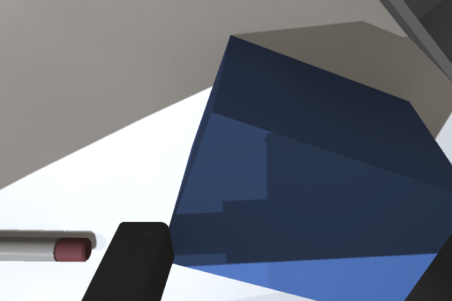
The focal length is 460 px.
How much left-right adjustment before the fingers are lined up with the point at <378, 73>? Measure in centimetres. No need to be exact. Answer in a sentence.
The lateral offset of the point at <378, 73> from the gripper fingertips is 2 cm right.
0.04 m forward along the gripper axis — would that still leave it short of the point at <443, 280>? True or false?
false
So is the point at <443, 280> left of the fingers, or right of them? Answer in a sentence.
In the photo, the point at <443, 280> is found to the right of the gripper.
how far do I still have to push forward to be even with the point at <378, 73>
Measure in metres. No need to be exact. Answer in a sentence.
To be level with the point at <378, 73>, the gripper must still advance 0.07 m.
